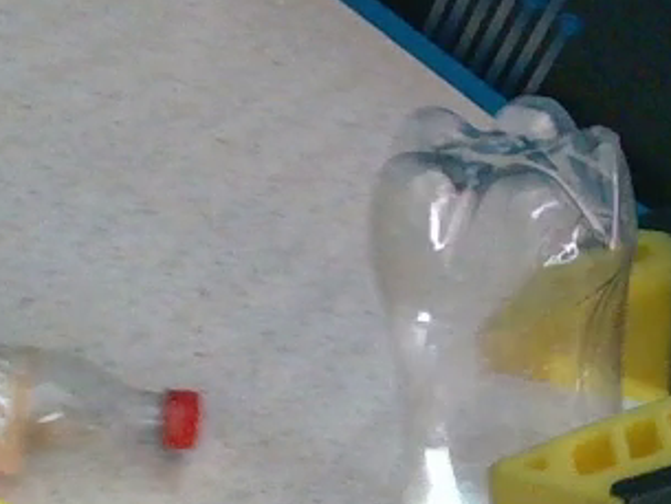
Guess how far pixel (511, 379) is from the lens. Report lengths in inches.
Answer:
8.2 inches.
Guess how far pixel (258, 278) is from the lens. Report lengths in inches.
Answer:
22.0 inches.
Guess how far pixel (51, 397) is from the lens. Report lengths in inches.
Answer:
16.6 inches.
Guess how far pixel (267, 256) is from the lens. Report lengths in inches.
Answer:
22.6 inches.
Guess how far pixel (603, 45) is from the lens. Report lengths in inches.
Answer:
26.3 inches.
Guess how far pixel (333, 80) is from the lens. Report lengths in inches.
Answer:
27.4 inches.
